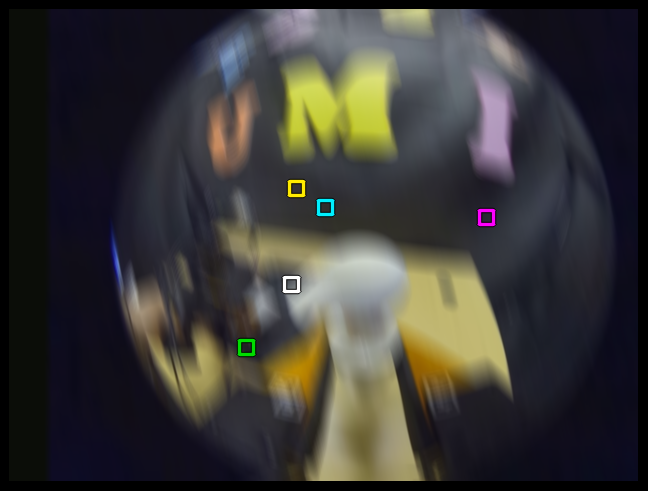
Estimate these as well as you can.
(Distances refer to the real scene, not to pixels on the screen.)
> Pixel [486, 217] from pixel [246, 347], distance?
80.1 cm
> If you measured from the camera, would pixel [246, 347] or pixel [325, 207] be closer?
Pixel [246, 347]
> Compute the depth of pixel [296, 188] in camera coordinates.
71.0 cm
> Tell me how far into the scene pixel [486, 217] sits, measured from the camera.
55.7 cm
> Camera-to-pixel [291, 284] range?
58.1 cm
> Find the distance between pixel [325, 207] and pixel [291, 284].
31.7 cm
